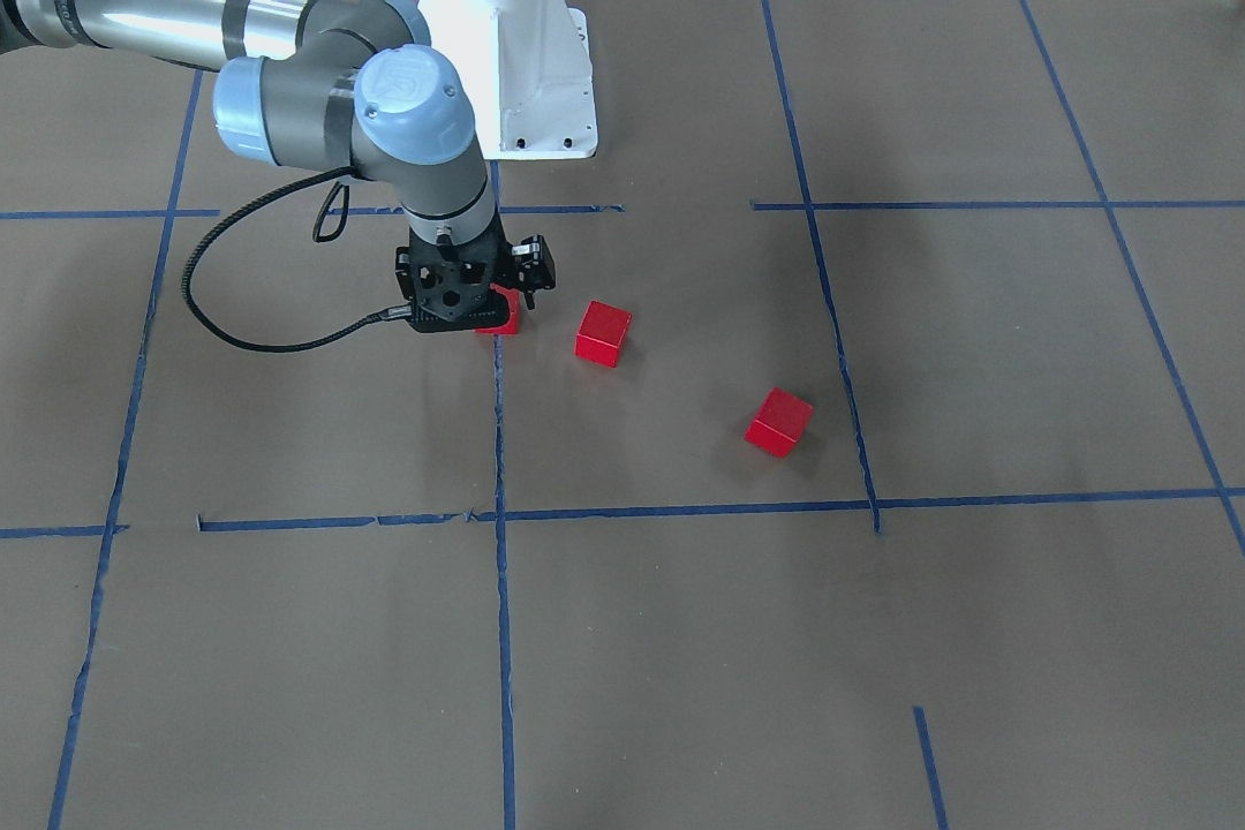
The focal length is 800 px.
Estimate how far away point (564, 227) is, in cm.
99.0
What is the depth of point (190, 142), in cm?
101.3
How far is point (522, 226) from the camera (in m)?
0.985
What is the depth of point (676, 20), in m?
1.142
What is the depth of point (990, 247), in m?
1.011
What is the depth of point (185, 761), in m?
0.727
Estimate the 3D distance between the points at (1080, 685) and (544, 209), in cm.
78.2
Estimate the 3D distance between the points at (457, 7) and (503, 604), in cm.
67.5
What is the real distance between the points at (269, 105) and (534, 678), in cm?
54.8
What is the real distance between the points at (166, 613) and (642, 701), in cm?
47.3
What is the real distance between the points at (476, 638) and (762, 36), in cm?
92.3
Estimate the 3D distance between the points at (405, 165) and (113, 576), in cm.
52.6
